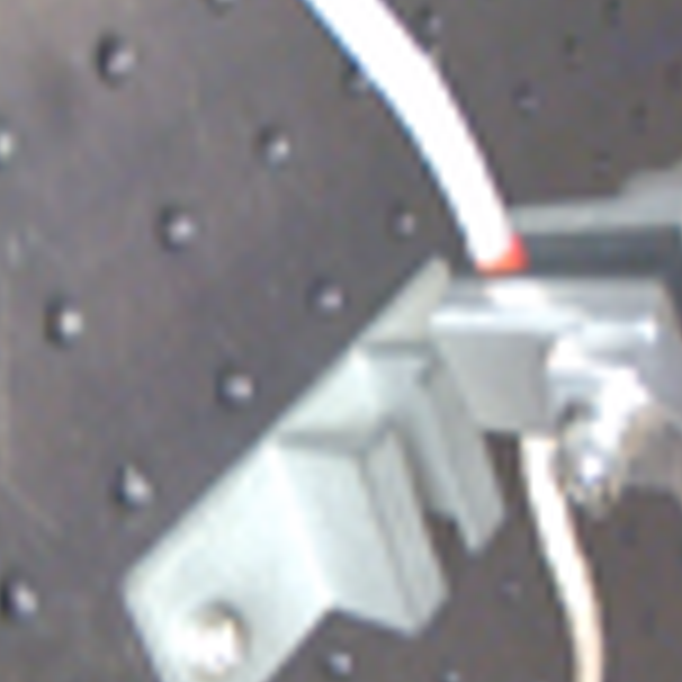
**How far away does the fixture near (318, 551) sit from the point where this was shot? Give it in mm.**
179

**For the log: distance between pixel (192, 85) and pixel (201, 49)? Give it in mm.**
6

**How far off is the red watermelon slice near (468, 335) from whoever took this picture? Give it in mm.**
not in view

